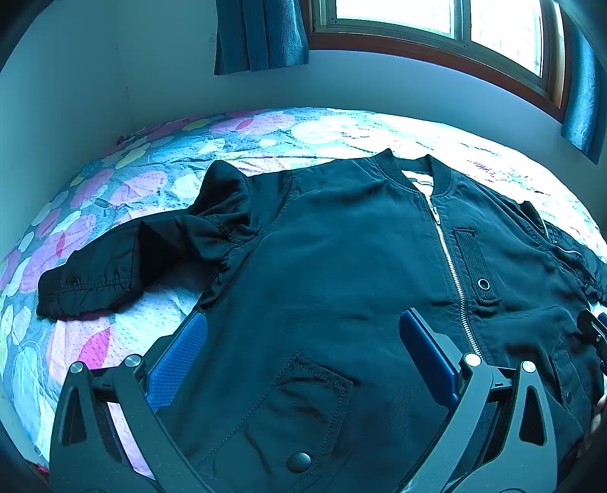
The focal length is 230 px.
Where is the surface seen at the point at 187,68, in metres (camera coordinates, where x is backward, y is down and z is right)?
(-0.627, -0.693, -0.447)

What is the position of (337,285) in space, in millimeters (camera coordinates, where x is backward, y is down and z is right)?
(-206, 35, 31)

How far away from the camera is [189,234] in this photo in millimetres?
197

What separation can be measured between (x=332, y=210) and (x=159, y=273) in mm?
212

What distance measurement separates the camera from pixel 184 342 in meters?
0.086

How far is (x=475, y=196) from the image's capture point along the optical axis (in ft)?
0.972

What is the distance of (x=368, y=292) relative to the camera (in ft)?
0.656

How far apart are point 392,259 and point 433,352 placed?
0.160m

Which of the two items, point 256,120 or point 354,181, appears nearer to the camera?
point 354,181

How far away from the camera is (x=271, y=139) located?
454 mm

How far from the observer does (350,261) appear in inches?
8.86

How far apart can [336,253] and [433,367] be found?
165 mm

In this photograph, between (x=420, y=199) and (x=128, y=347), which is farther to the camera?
(x=420, y=199)

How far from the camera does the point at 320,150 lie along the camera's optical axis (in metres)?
0.413

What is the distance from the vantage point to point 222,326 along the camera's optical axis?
0.178 m

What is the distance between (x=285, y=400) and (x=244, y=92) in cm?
88.6

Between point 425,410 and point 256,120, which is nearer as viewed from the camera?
point 425,410

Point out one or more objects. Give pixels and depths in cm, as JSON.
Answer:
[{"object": "bed", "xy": [152, 182], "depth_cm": 36.7}, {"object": "black jacket", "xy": [342, 258], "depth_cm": 22.7}]
